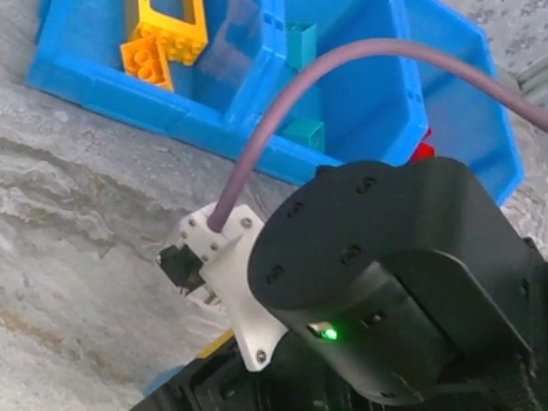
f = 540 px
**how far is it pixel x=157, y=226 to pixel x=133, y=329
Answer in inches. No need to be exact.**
3 inches.

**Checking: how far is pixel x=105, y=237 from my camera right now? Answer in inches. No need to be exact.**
15 inches.

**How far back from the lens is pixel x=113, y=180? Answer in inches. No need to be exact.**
16 inches.

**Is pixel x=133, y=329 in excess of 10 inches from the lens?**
Yes.

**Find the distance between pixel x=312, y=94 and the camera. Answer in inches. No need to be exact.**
24 inches.

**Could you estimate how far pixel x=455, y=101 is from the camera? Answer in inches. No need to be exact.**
26 inches.

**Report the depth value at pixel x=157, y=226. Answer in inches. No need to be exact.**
16 inches.

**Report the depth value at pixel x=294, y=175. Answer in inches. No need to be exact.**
19 inches.

